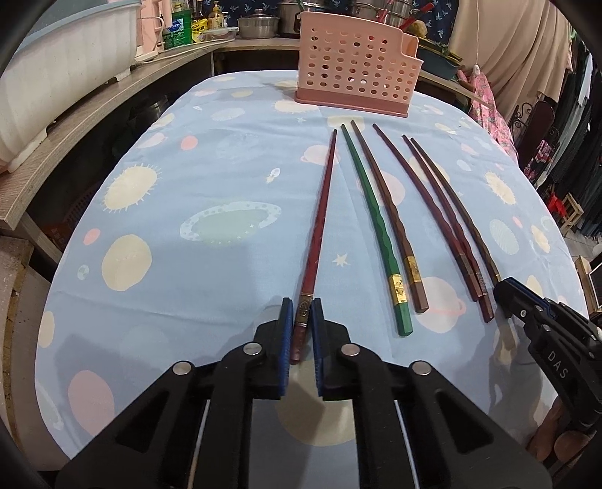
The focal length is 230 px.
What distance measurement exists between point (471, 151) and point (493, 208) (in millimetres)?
136

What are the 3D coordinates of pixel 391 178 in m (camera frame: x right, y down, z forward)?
(0.086, -0.063, 0.203)

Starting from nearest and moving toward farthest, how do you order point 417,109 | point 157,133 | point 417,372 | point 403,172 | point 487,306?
point 417,372, point 487,306, point 403,172, point 157,133, point 417,109

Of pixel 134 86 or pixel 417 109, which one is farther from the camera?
pixel 417 109

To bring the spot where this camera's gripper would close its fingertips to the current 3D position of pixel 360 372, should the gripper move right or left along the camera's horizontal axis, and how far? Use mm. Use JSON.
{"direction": "right", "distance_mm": 19}

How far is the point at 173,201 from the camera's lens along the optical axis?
6.63 inches

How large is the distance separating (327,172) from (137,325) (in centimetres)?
18.9

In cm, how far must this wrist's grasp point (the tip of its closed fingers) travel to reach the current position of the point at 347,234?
6.2

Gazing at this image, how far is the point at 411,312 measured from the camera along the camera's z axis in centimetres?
13.1

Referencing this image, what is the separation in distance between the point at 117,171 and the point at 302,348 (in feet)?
0.855

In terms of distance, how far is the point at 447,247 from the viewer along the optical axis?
16.3 cm

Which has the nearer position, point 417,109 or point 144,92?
point 417,109

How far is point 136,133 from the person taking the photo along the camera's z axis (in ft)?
1.503

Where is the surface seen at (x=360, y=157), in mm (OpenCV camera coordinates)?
(59, -88, 217)

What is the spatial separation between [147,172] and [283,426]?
241mm

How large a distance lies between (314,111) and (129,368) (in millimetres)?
334

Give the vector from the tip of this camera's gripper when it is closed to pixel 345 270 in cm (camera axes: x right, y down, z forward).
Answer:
(2.8, -1.8, 1.5)

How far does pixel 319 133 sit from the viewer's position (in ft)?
0.785

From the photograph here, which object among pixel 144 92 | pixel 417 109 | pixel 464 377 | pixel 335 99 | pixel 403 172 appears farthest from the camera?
pixel 144 92

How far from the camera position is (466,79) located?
0.771m

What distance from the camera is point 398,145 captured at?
0.800 ft

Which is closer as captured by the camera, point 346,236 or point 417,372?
point 417,372

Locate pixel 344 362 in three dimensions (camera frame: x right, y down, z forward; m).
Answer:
(0.015, 0.041, 0.073)

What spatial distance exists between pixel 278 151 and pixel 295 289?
0.141 meters

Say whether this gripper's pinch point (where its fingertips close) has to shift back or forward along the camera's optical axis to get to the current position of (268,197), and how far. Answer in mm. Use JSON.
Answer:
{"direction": "forward", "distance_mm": 46}

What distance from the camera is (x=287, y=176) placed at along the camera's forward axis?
192mm

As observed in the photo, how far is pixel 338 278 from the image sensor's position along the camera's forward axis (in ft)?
0.464
